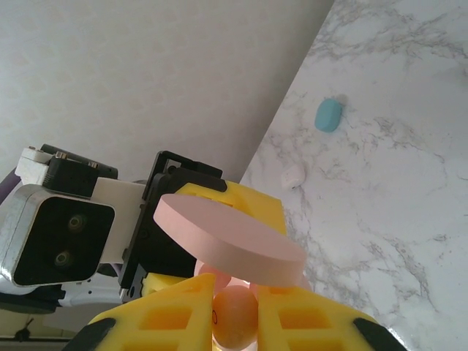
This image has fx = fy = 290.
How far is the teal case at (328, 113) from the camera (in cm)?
50.5
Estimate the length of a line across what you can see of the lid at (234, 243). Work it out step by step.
Physical size ≈ 5.1 cm
Endpoints: (158, 205), (301, 277)
Size in the image = √((301 − 158)² + (277 − 205)²) = 160 px
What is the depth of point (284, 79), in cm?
74.4
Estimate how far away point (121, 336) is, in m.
0.057
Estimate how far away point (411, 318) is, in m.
0.322
